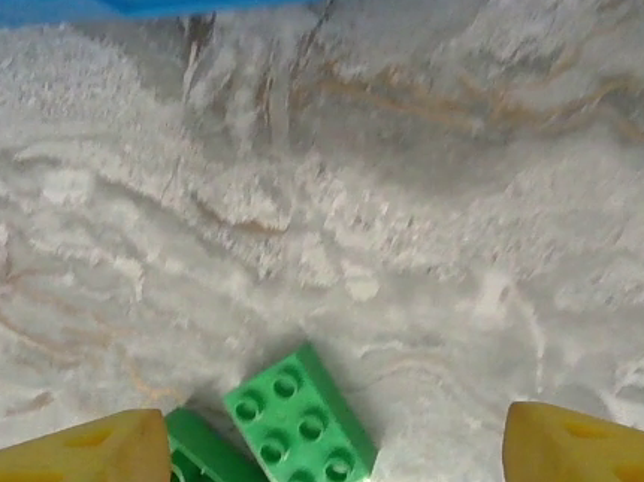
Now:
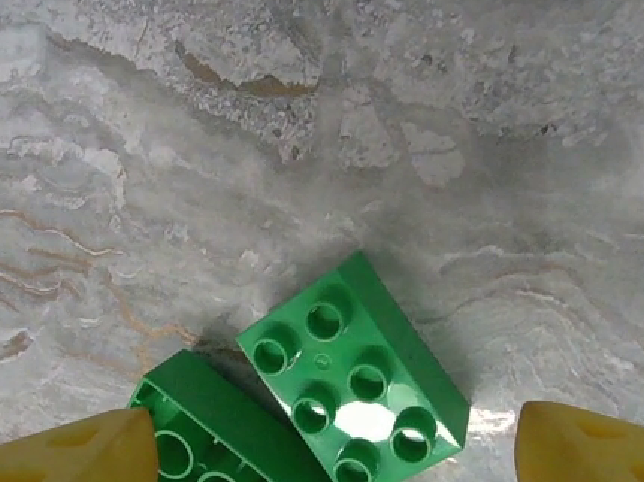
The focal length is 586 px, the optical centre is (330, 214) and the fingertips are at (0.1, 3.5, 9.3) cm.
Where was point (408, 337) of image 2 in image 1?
[339, 401]
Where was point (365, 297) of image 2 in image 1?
[311, 373]
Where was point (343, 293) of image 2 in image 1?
[297, 369]
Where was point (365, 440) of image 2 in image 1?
[306, 470]
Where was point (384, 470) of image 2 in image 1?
out of view
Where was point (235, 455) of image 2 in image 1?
out of view
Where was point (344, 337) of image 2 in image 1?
[296, 399]
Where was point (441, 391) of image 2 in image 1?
[359, 439]
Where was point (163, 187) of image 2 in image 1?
[173, 289]
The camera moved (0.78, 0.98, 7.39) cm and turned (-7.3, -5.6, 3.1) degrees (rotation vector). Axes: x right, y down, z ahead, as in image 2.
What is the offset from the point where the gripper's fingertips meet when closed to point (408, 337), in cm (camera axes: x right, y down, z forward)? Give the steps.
Same point in image 1: (339, 401)
Lens distortion: small, but there's too little parallax to triangulate reliably
Depth by eye ≈ 13.6 cm
Right of the camera = (x - centre x) × depth / focal length = (408 - 330) × 13.6 / 586 = 1.8 cm
Down from the camera = (y - centre y) × depth / focal length = (337 - 214) × 13.6 / 586 = 2.9 cm
Offset = (right, down, depth) - fingertips = (1.8, 2.9, 13.6) - (0.1, 3.5, 9.3) = (1.7, -0.6, 4.3) cm
If I closed now, would that point be between the fingertips? no
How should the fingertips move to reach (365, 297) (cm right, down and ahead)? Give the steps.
Same point in image 1: (311, 373)
Lens distortion: small
With the camera's turn undone = (311, 373) rotated by (7.3, 5.6, -3.1) degrees = (375, 295)
Parallax in x = 375 - 365 = 10 px
Pixels from centre = 375 - 330 = 45 px
Depth = (focal length × move right - pixels from centre × move ahead) / parallax = (586 × 0.78 - 45 × 7.39) / 10 = (457.08 - 332.55) / 10 = 124.53 / 10 = 12.5 cm
Right of the camera = (x - centre x) × depth / focal length = (365 - 330) × 12.5 / 586 = 0.7 cm
Down from the camera = (y - centre y) × depth / focal length = (297 - 214) × 12.5 / 586 = 1.8 cm
Offset = (right, down, depth) - fingertips = (0.7, 1.8, 12.5) - (0.1, 3.5, 9.3) = (0.6, -1.7, 3.2) cm
If I closed now, would that point be between the fingertips? no
